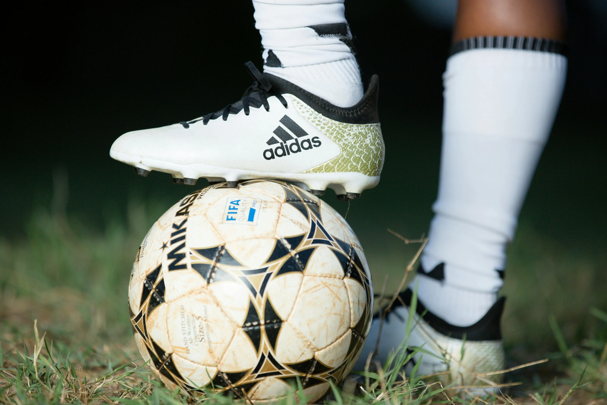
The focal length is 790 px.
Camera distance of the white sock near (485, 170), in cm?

About 80.8 centimeters.

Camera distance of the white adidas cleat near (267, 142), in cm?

About 74.5 centimeters.

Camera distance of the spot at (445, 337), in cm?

About 81.4 centimeters.

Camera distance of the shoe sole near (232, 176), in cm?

About 74.2 centimeters.

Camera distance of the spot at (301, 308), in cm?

About 67.9 centimeters.

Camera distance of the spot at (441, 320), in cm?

About 82.1 centimeters.

